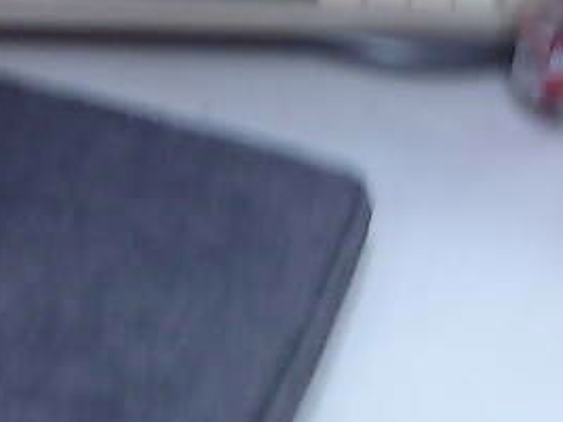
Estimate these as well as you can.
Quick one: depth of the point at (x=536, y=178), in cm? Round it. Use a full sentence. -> From the lens, the point at (x=536, y=178) is about 43 centimetres away.
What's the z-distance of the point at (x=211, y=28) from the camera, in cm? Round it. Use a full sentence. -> The point at (x=211, y=28) sits 48 centimetres from the camera.
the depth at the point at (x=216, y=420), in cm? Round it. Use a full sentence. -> Measured from the camera, the point at (x=216, y=420) is 26 centimetres away.
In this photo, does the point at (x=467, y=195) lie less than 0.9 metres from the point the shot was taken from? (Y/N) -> Y
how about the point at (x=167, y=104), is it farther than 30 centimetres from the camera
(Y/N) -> Y
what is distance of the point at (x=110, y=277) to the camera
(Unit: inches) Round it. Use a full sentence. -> The point at (x=110, y=277) appears at a camera distance of 12 inches.
